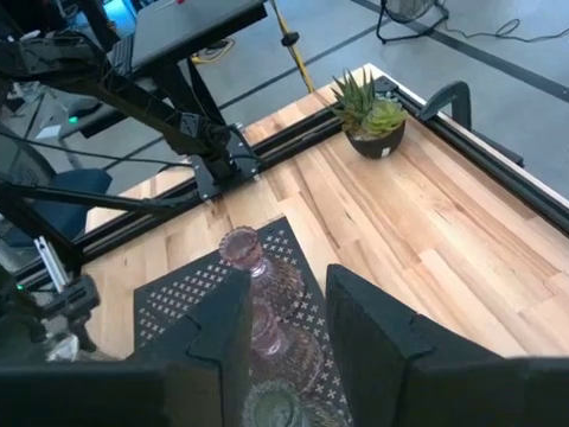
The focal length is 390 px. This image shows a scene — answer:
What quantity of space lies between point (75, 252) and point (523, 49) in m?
2.405

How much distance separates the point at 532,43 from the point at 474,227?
2.149m

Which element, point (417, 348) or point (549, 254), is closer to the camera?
point (417, 348)

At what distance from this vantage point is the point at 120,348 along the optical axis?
60.3 centimetres

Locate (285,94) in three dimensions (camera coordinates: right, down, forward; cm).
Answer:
(-0.1, -82.5, 267.0)

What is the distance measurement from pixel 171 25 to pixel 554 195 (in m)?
1.148

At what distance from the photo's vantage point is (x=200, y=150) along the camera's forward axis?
0.693 meters

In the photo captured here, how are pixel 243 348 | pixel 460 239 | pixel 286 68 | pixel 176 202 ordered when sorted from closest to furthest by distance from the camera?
pixel 243 348
pixel 460 239
pixel 176 202
pixel 286 68

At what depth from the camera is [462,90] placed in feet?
2.262

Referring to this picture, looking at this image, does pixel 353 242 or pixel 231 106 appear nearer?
pixel 353 242

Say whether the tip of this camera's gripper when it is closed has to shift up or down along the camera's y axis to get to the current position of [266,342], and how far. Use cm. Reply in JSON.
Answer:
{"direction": "down", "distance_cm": 8.1}

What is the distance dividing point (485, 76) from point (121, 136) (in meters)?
2.424

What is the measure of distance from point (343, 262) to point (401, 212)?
0.391 feet

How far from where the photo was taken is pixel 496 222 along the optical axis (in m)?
0.536

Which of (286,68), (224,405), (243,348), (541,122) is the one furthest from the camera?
(286,68)

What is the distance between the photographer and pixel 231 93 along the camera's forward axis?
2954 mm

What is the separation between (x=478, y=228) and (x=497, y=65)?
1982mm

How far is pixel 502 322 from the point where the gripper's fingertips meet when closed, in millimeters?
431

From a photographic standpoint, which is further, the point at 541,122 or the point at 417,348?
the point at 541,122

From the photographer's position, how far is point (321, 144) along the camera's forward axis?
775mm

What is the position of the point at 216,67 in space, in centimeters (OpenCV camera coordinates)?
(-61.2, -130.5, 338.5)

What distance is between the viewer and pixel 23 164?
1980mm

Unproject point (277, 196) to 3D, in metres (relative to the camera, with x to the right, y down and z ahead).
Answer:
(-0.014, -0.032, 0.717)

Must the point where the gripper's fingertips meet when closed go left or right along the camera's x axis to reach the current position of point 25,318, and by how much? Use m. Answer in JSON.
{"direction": "left", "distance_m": 0.273}

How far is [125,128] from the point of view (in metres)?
2.915

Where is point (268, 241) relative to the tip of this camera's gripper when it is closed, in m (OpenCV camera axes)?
(-0.022, 0.014, 0.352)

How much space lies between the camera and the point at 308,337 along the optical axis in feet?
1.158
